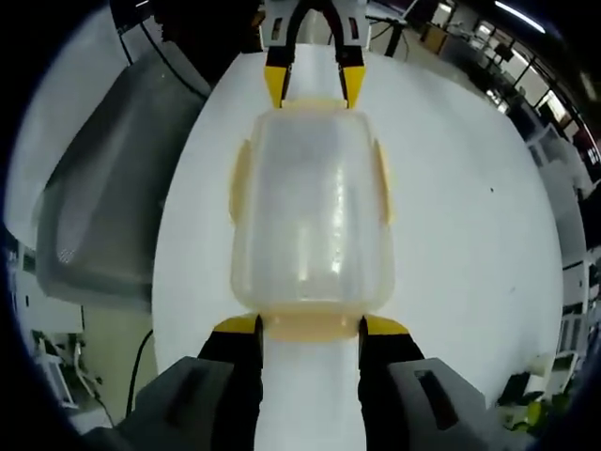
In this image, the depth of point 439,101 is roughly 13.9 in.
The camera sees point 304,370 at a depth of 6.9 in.
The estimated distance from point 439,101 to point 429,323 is 20.3 in.
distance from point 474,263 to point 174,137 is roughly 21.3 in
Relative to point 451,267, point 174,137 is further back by 1.9 in.
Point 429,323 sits 7.7 in from the camera.
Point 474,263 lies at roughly 8.8 in from the camera.
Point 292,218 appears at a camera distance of 7.5 in.
